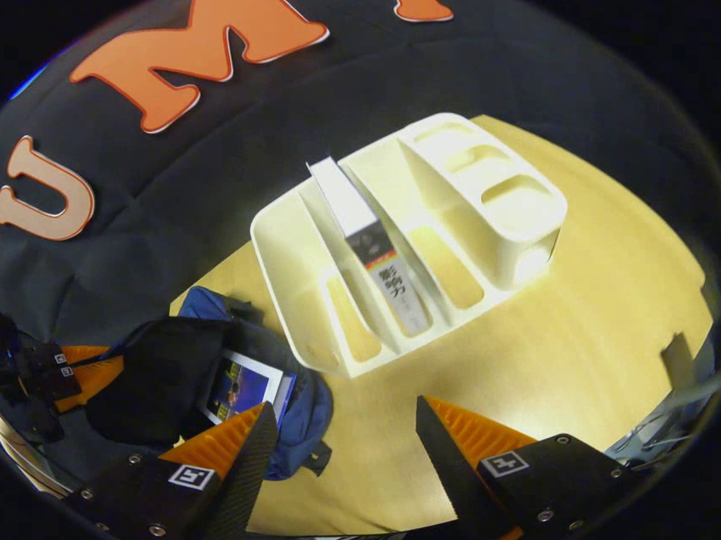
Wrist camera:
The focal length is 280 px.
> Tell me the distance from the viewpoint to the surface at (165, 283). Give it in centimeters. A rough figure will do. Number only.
58
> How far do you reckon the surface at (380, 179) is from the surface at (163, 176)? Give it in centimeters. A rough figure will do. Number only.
40
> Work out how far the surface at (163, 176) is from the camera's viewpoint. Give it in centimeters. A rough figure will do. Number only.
39
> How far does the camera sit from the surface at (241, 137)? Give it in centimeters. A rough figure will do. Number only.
42
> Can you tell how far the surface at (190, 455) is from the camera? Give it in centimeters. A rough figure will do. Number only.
7
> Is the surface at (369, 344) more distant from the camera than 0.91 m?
No
